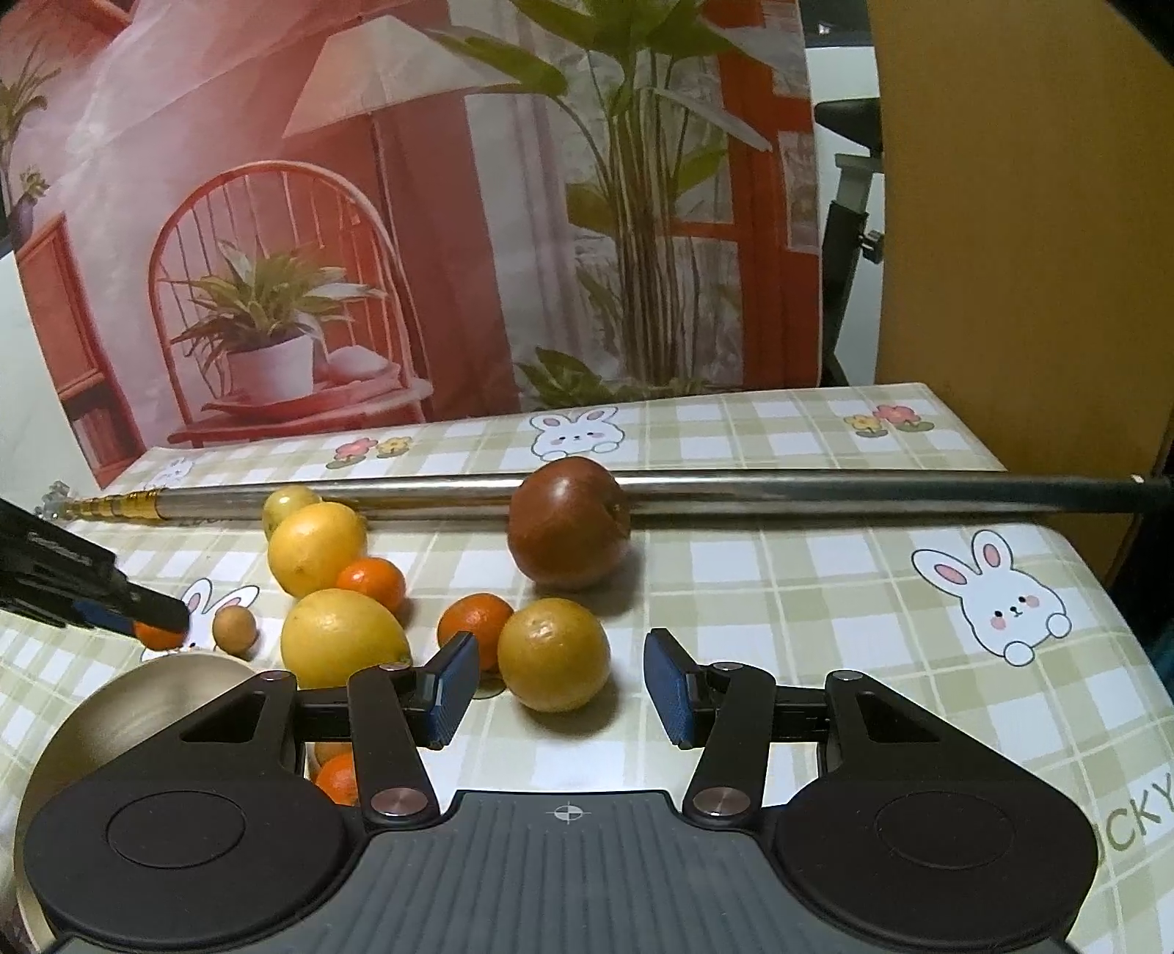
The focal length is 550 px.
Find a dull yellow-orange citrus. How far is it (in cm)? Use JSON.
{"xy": [555, 654], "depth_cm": 20.1}
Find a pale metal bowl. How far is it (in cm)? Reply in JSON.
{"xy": [158, 694], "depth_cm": 22.6}
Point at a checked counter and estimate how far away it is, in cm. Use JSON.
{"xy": [808, 588], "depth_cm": 25.4}
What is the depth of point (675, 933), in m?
0.038
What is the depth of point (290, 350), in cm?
64.4
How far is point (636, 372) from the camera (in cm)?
64.9
